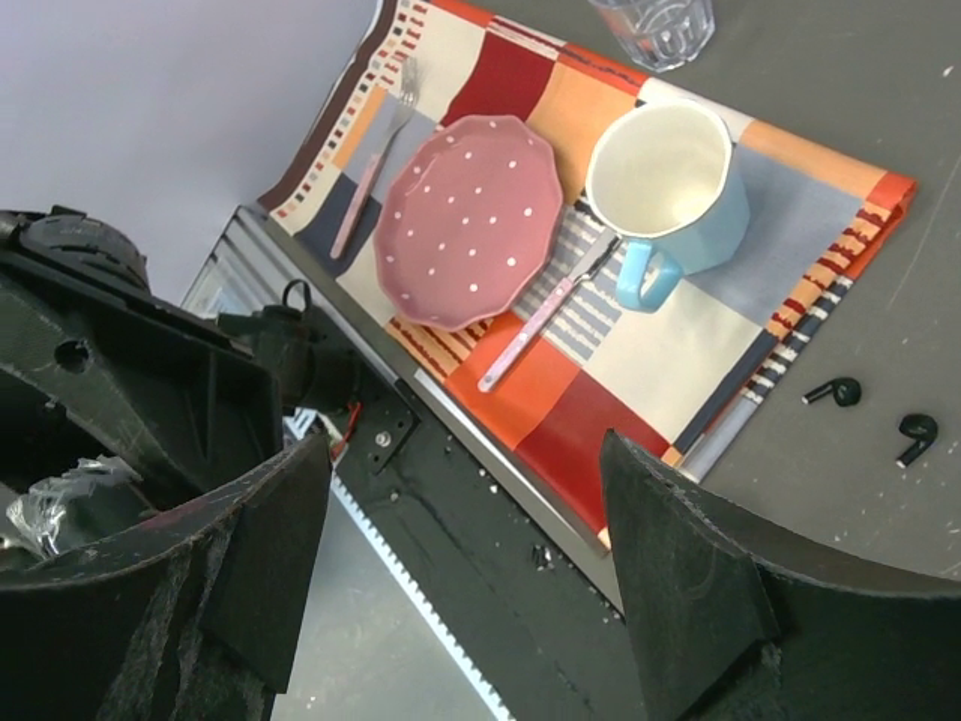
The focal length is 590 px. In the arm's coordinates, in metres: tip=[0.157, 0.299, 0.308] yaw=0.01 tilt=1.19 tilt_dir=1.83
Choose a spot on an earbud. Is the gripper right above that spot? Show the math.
Earbud: pixel (919, 427)
Where the gripper would land: (702, 488)
Offset right in the picture ≈ 0.123 m
Offset up in the picture ≈ 0.030 m
Picture right, in the arm's axes = (cos(yaw), sin(yaw)) = (cos(0.01), sin(0.01)) = (1.000, 0.010)
Picture up, in the arm's axes = (-sin(yaw), cos(yaw)) = (-0.010, 1.000)
Move = offset right * picture right + offset up * picture up = 0.123 * (1.000, 0.010) + 0.030 * (-0.010, 1.000) = (0.123, 0.031) m
New position = tip + move = (0.157, 0.299) + (0.123, 0.031) = (0.280, 0.330) m
Length of the move = sqrt(0.123^2 + 0.031^2) = 0.127 m
Lined up (within 0.02 m)? 0.127 >= 0.02, so no
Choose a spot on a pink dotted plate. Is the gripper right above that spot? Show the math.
Pink dotted plate: pixel (472, 209)
Where the gripper would land: (702, 488)
Offset right in the picture ≈ -0.173 m
Offset up in the picture ≈ 0.247 m
Picture right, in the arm's axes = (cos(yaw), sin(yaw)) = (cos(0.01), sin(0.01)) = (1.000, 0.010)
Picture up, in the arm's axes = (-sin(yaw), cos(yaw)) = (-0.010, 1.000)
Move = offset right * picture right + offset up * picture up = -0.173 * (1.000, 0.010) + 0.247 * (-0.010, 1.000) = (-0.175, 0.245) m
New position = tip + move = (0.157, 0.299) + (-0.175, 0.245) = (-0.018, 0.544) m
Length of the move = sqrt((-0.175)^2 + 0.245^2) = 0.301 m
Lined up (within 0.02 m)? 0.301 >= 0.02, so no
